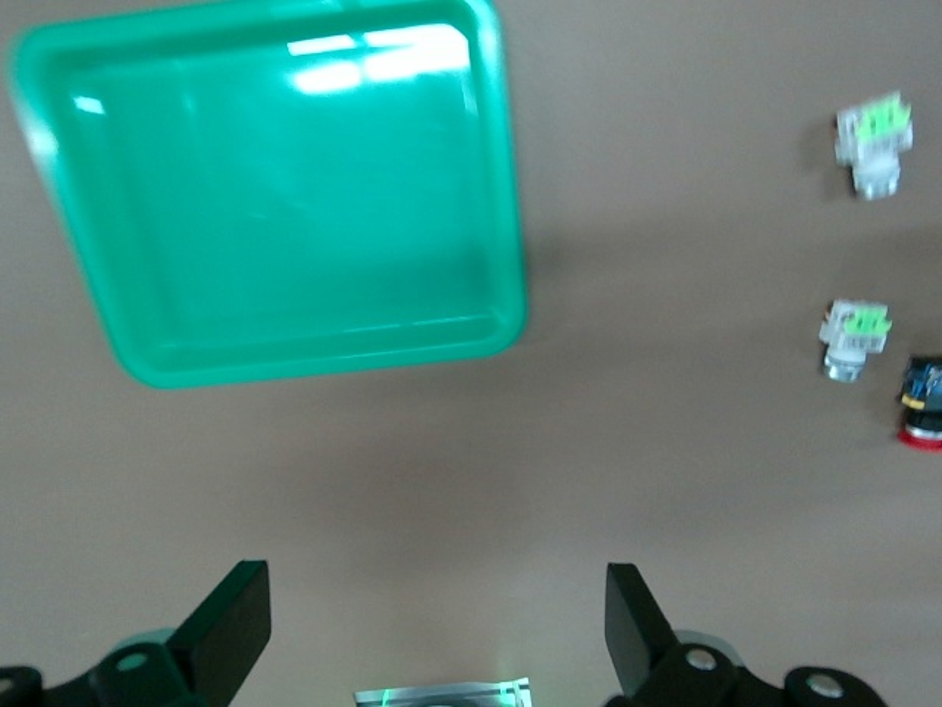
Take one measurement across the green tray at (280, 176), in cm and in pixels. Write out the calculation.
Physical span: about 33.3 cm
Edges: (60, 208), (512, 163)
Span in pixels = sqrt((512 - 60)^2 + (208 - 163)^2) = 454 px
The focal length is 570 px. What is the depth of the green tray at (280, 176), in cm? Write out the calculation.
Distance from the camera = focal length * physical span / span in pixels = 570 * 33.3 / 454 = 41.8 cm
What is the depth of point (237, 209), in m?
0.443
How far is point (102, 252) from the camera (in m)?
0.432
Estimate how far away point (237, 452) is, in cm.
52.9
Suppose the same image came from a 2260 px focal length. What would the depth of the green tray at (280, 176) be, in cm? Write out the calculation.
Distance from the camera = focal length * physical span / span in pixels = 2260 * 33.3 / 454 = 165.8 cm
